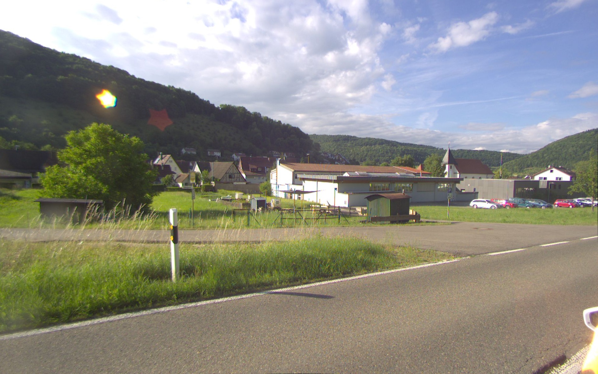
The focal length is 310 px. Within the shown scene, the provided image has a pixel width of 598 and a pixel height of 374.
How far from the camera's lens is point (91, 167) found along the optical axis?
2792 centimetres

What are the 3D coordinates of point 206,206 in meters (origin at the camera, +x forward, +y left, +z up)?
(34.34, 10.63, -1.83)

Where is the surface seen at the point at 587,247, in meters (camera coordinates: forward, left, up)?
(8.29, -7.74, -1.50)

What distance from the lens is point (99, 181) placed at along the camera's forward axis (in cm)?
2787

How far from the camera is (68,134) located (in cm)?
2885

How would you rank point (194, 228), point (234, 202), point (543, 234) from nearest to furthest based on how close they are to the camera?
1. point (543, 234)
2. point (194, 228)
3. point (234, 202)

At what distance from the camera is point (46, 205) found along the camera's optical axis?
19081 mm

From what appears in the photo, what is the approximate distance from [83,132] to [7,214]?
9203mm

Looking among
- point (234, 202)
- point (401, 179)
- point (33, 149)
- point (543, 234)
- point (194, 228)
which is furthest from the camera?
point (33, 149)

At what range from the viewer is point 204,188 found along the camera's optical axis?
3131 inches

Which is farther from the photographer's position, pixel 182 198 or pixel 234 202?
pixel 182 198

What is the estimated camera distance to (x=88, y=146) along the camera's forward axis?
3031cm

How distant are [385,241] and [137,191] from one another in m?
30.6

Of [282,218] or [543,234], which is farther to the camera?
[282,218]

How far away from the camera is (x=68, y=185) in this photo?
89.1ft

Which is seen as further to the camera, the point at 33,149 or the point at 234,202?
the point at 33,149

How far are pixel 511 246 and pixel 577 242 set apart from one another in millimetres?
2711

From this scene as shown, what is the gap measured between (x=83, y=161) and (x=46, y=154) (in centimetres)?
6285

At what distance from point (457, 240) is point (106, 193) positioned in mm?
29423

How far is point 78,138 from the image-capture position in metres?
29.1

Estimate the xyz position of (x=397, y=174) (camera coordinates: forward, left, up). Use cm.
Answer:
(5699, -1792, 269)

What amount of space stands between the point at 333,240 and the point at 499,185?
8276 cm

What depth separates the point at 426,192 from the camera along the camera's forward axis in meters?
62.6
